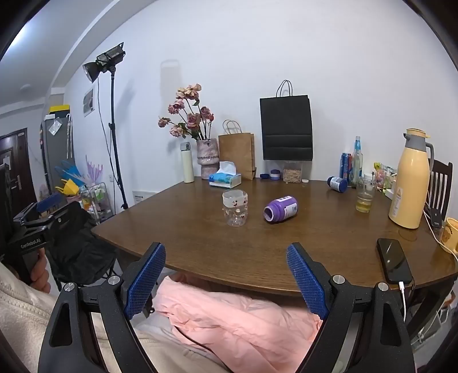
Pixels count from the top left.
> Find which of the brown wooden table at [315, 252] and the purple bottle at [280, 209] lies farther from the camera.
The purple bottle.
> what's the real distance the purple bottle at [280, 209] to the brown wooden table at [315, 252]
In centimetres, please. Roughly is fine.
16 centimetres.
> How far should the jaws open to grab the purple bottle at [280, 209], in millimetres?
64 millimetres.
